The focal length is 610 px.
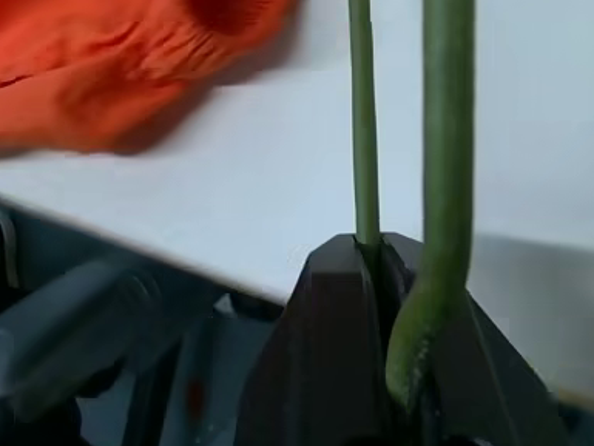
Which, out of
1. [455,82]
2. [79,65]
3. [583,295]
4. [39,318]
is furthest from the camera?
[39,318]

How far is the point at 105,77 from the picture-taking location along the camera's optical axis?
0.170 metres

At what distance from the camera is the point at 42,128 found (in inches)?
7.17

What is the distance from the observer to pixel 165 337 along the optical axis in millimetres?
571

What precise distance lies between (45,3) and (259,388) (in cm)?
16.8

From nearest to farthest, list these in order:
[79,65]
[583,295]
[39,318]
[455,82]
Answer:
[455,82] < [583,295] < [79,65] < [39,318]

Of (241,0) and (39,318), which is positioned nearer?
(241,0)

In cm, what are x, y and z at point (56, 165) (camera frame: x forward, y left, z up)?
(21.7, 8.6, 2.0)

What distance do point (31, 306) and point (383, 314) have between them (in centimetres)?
47.3

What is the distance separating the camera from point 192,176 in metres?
0.180

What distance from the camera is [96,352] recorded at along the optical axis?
49.6cm

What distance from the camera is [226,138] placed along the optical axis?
172 mm

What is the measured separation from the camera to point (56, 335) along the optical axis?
0.469 meters

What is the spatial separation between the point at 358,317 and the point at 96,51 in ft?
0.444

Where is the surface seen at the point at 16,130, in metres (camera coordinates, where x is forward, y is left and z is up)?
(0.188, 0.087, 0.029)

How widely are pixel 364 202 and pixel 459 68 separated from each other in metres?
0.044

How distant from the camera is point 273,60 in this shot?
0.162 metres

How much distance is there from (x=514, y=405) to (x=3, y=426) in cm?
44.2

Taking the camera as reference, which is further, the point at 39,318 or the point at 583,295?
the point at 39,318

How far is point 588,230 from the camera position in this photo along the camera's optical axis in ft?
0.401

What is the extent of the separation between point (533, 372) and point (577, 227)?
0.067 m

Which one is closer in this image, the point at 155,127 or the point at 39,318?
the point at 155,127

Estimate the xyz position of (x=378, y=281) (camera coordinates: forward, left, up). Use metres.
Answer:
(0.086, -0.012, -0.008)
